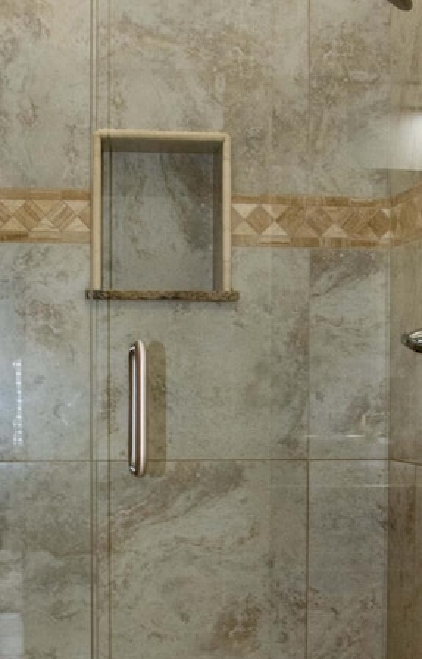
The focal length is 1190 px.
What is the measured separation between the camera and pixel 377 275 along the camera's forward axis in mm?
2168

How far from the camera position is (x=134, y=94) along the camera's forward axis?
2.11 meters

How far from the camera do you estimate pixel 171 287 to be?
2.10 m

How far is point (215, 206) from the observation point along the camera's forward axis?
2.12 meters

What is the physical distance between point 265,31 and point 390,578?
1.01 meters

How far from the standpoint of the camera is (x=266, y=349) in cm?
213

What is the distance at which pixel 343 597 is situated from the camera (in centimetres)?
216

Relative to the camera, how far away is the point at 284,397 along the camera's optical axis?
213 cm

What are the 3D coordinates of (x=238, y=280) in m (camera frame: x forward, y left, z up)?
(2.12, -0.05, 0.09)

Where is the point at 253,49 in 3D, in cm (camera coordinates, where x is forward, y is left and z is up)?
(215, -7, 49)

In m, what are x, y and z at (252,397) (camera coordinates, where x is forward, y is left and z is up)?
(2.12, -0.07, -0.12)

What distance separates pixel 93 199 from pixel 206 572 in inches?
27.2

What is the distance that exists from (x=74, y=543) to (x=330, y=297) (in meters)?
0.64

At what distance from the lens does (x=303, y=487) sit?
2.14m

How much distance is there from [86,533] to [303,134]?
2.64 ft

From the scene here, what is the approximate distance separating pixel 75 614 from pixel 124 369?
1.45ft

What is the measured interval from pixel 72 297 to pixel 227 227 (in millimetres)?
303

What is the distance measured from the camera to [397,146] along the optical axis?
219 centimetres
